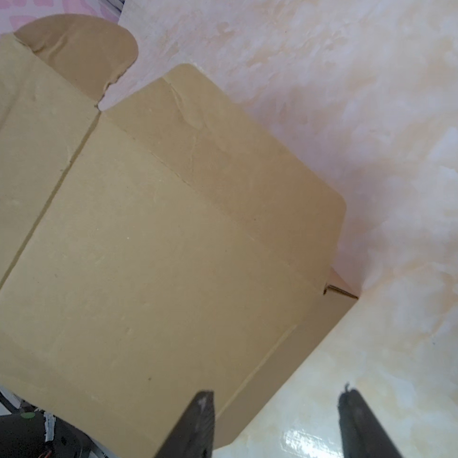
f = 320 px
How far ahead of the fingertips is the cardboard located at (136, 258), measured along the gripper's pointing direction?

3.2 in

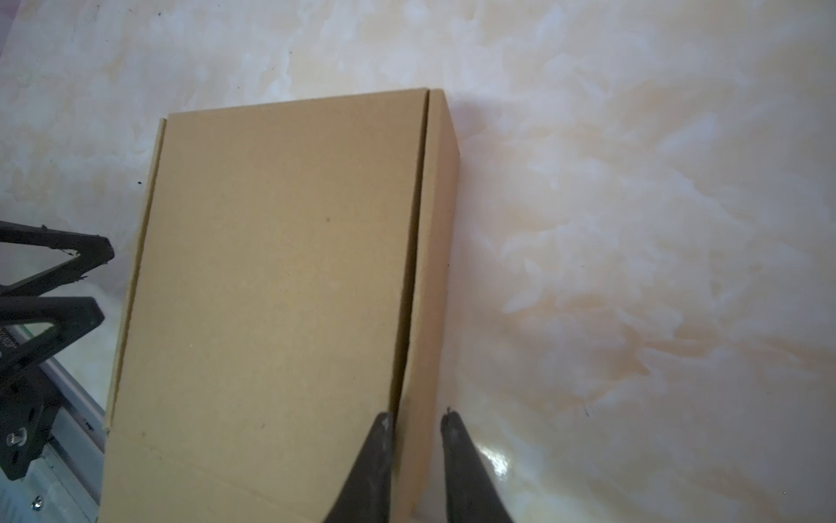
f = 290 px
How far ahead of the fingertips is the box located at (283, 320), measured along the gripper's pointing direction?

1.4 in

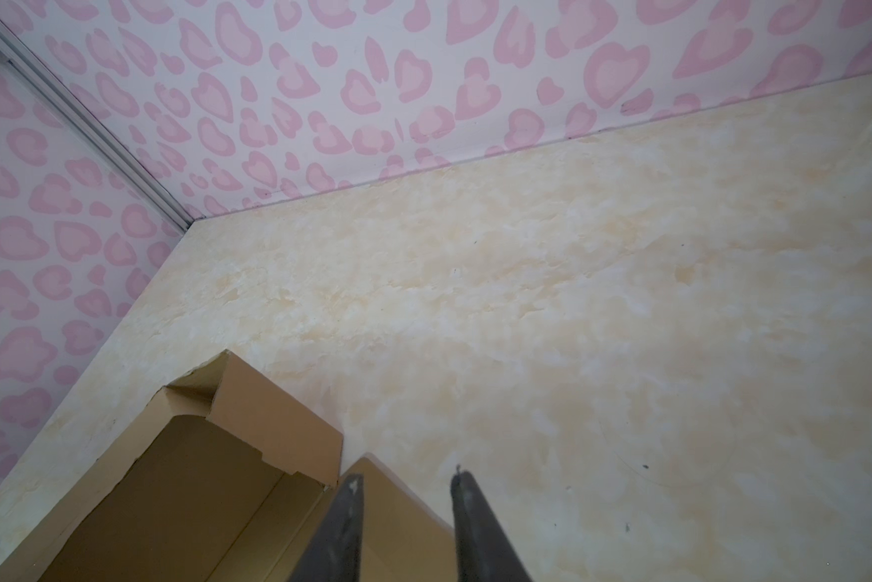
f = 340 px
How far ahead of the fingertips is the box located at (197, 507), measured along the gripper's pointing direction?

4.4 in

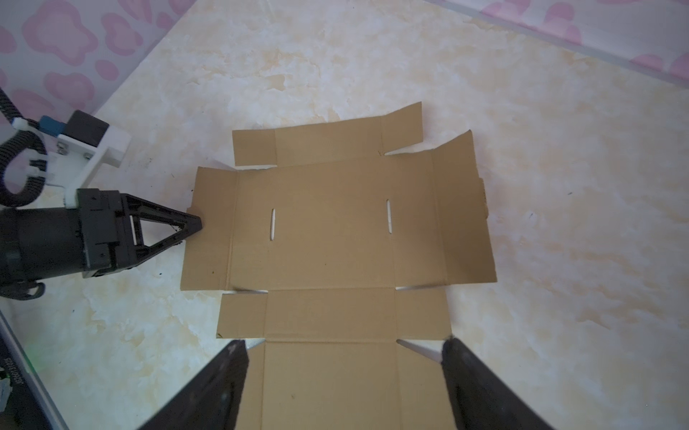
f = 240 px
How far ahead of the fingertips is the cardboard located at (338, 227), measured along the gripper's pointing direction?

7.7 in

